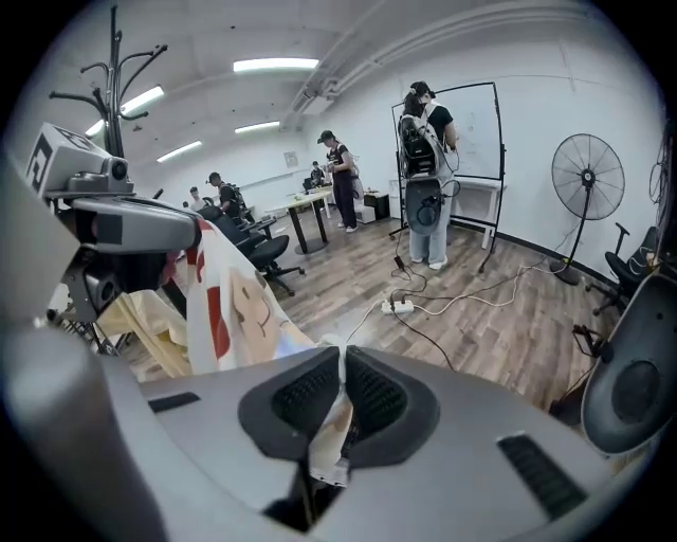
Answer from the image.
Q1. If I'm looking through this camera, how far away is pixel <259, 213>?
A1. 16.8 feet

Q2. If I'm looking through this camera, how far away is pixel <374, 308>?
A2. 3.9 feet

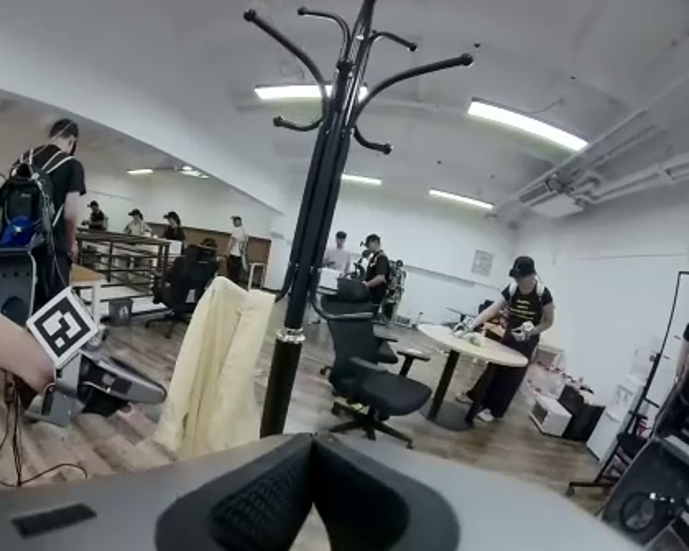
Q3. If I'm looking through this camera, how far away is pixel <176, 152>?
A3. 9.2 feet

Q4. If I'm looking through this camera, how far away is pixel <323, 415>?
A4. 5.5 feet

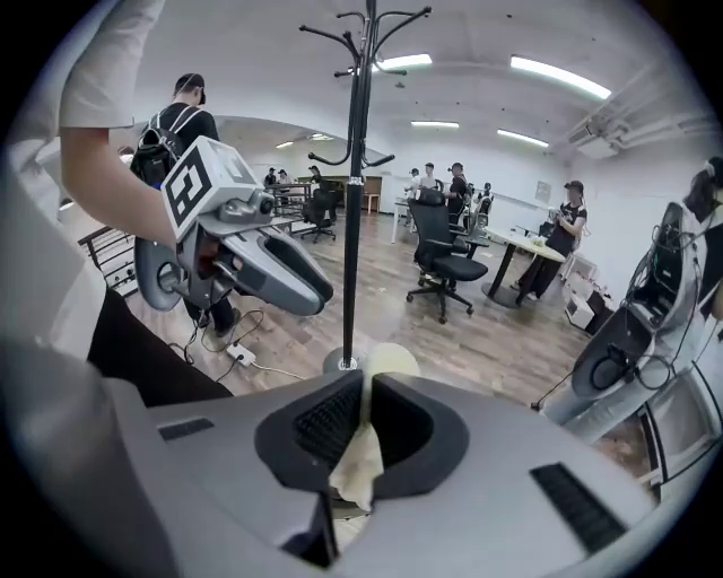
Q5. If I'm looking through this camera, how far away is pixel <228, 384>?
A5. 2.5 feet

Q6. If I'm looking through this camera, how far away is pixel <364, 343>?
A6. 3.9 feet

